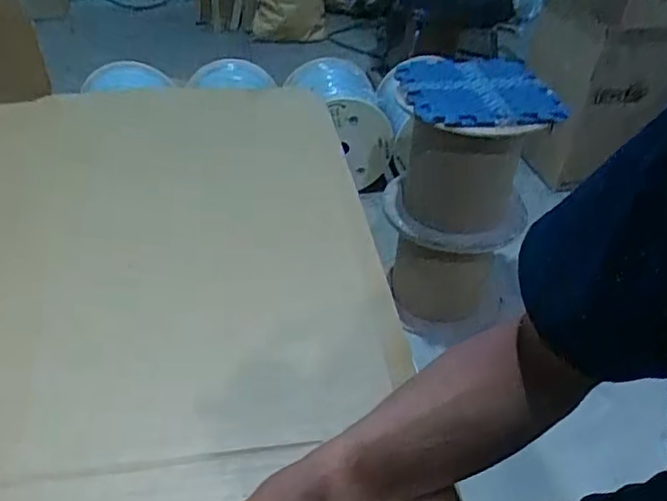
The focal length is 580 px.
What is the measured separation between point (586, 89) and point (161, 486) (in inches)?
66.04

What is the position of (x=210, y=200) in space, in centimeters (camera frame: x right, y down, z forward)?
(-24.4, -9.8, 115.7)

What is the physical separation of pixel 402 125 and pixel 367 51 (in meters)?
0.695

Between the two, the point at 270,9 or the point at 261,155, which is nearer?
the point at 261,155

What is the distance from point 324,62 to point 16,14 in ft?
4.900

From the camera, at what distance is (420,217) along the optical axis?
138.1cm

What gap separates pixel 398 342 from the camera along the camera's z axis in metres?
0.510

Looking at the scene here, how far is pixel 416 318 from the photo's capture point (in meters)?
1.517

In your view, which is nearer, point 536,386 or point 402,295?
point 536,386

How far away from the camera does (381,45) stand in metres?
2.573

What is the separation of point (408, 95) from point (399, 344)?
0.883 m

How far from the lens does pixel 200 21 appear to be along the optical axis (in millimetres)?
2474

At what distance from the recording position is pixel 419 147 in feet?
4.001

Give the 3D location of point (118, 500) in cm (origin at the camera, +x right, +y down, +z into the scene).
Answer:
(-15.0, 17.4, 40.0)

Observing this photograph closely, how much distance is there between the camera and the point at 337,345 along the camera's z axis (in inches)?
20.43

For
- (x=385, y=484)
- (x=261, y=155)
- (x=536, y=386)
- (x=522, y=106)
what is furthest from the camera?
(x=522, y=106)

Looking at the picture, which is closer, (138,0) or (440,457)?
(440,457)

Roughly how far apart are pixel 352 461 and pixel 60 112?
2.410ft

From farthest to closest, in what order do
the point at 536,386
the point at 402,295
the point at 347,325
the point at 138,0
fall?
the point at 138,0 > the point at 402,295 > the point at 347,325 > the point at 536,386

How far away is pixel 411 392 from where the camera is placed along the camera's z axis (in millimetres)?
410

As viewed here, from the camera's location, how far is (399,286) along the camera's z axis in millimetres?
1434

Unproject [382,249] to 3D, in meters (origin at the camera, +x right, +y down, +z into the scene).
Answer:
(0.152, -0.003, 1.808)

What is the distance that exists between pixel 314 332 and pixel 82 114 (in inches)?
22.39
